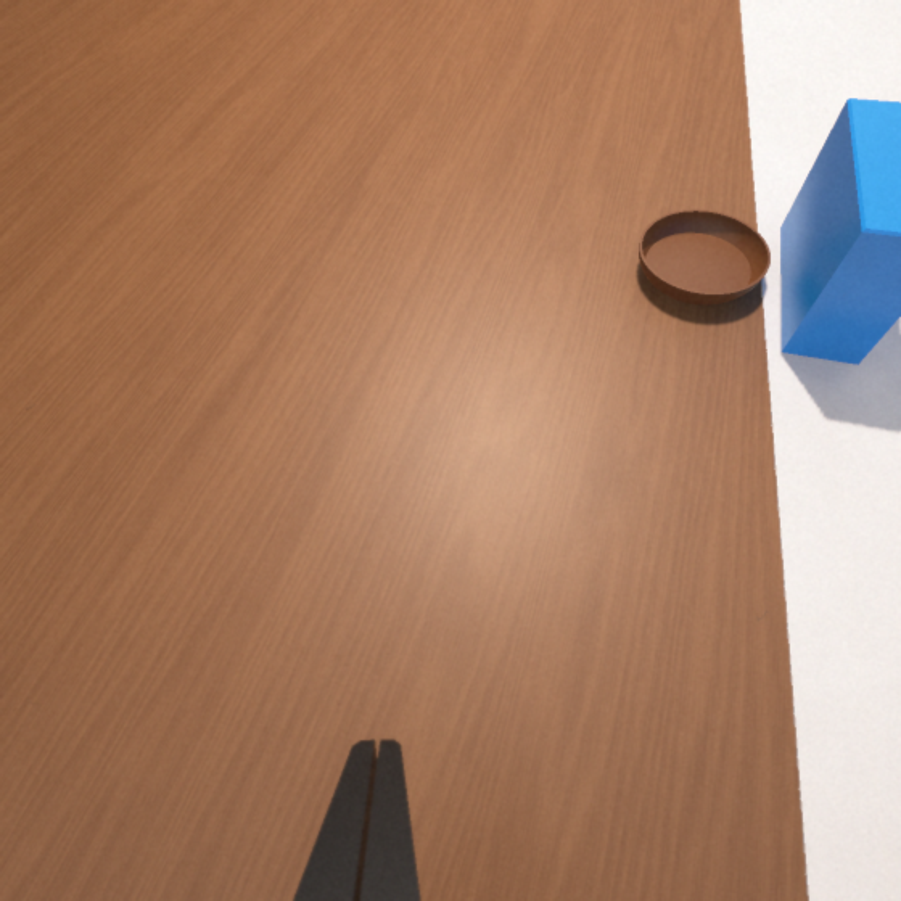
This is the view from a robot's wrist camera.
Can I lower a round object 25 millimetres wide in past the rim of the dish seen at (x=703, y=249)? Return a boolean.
true
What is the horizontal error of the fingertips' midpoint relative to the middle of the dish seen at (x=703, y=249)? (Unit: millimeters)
213
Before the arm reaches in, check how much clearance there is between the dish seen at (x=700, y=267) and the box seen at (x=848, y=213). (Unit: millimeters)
7
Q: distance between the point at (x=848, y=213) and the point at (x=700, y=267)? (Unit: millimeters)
61
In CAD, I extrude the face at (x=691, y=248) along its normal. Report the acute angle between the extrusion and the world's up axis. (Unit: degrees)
0
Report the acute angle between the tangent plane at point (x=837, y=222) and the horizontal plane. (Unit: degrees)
90
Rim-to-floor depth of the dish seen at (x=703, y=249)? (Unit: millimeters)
8
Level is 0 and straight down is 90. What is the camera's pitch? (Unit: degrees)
59
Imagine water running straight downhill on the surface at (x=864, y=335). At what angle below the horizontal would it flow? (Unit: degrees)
90
